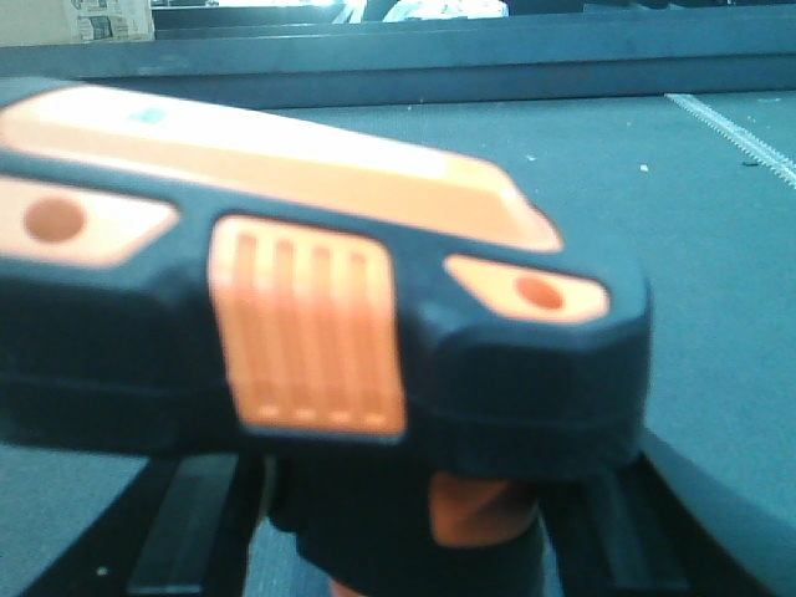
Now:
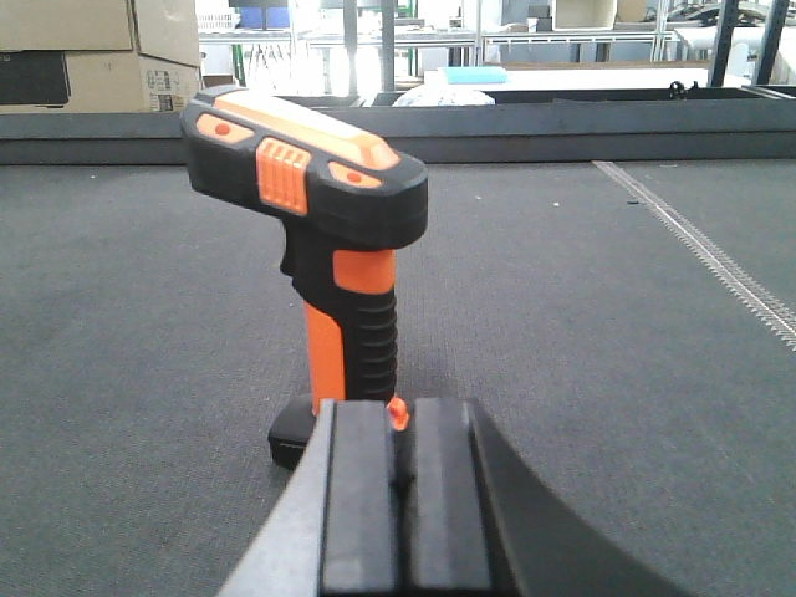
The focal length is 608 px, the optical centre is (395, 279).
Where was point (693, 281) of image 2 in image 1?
out of view
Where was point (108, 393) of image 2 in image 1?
out of view
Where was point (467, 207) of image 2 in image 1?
[520, 175]
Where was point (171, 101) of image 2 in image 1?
[109, 24]
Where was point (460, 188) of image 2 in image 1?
[503, 143]
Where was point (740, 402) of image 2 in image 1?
out of view
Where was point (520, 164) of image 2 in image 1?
[572, 102]
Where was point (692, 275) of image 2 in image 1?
out of view
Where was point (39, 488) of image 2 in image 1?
out of view
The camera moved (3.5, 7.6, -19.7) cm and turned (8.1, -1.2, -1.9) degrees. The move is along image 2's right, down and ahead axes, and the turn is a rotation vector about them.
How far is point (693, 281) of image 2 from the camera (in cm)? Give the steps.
Same point in image 1: out of view, so can't triangulate
Depth by eye ≈ 52.6 cm
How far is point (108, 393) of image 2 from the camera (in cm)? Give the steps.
Same point in image 1: out of view, so can't triangulate
Depth by eye ≈ 39.0 cm
